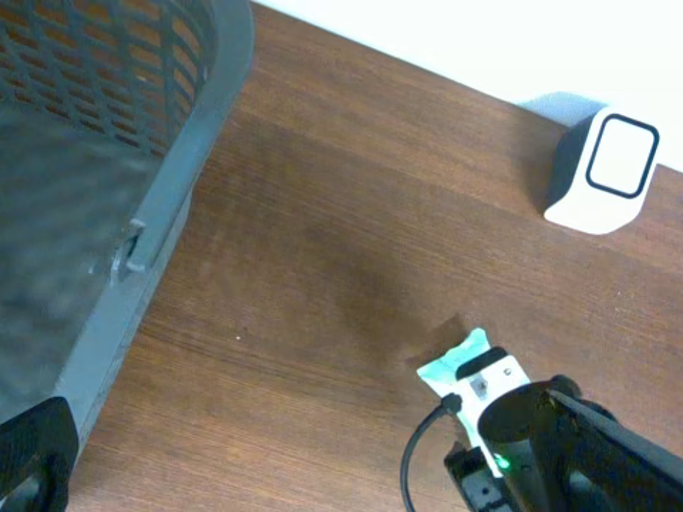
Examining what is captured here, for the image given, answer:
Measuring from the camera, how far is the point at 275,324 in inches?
18.90

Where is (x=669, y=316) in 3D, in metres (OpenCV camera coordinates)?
(0.410, 0.076, 0.606)

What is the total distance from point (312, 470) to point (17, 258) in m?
0.36

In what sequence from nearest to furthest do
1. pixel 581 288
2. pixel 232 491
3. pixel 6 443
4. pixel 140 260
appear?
pixel 6 443 → pixel 140 260 → pixel 232 491 → pixel 581 288

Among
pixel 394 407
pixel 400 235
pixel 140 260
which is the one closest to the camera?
pixel 140 260

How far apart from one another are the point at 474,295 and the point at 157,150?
1.263 feet

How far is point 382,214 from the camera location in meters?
0.54

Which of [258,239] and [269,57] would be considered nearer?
[258,239]

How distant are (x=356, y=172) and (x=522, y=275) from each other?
0.766ft

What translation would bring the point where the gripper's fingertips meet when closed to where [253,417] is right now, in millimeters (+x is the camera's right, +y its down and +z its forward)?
(-80, 127, 360)

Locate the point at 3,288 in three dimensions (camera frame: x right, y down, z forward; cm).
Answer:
(-32.2, 3.0, 41.3)

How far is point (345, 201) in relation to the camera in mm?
531

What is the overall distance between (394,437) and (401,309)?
135 millimetres

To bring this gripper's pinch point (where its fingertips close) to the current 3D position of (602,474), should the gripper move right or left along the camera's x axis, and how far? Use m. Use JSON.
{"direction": "right", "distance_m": 0.050}

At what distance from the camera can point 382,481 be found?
0.47 meters

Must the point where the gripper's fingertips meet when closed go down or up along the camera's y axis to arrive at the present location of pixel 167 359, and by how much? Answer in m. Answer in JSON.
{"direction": "down", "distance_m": 0.068}

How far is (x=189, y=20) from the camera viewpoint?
10.14 inches

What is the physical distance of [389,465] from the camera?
0.48 metres

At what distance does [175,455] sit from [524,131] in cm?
56.0

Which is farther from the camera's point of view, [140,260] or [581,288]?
[581,288]

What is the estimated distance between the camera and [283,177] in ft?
1.70

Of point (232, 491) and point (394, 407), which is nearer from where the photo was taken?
point (232, 491)

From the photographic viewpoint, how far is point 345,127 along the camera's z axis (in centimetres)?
55.2

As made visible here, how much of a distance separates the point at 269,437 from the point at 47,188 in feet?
1.10

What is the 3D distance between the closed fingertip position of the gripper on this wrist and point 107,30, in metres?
0.33

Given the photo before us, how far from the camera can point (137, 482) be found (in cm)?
41.6

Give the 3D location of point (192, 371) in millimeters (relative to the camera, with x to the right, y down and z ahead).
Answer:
(-148, 115, 449)
